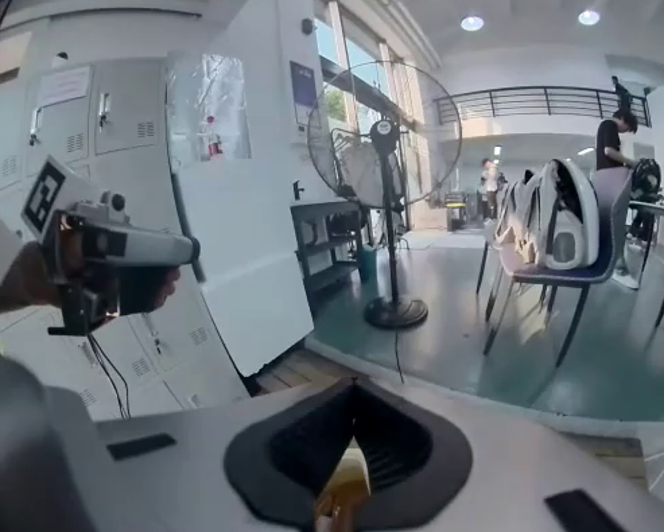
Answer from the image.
Input: Can you tell me which is farther away, the spot at (287, 178) or the spot at (212, 321)?
Output: the spot at (287, 178)
Input: distance from camera to the spot at (292, 334)?
Output: 113.9 cm
Input: What distance is the spot at (313, 191) from the camera at?
Output: 179.4 cm
Input: which one is more distant the spot at (392, 325) or the spot at (434, 274)
Output: the spot at (434, 274)
Input: What's the depth to the spot at (255, 380)?
Output: 103.8 cm
Input: Determine the distance from the spot at (212, 321) to the spot at (313, 191).
Output: 135.8 cm
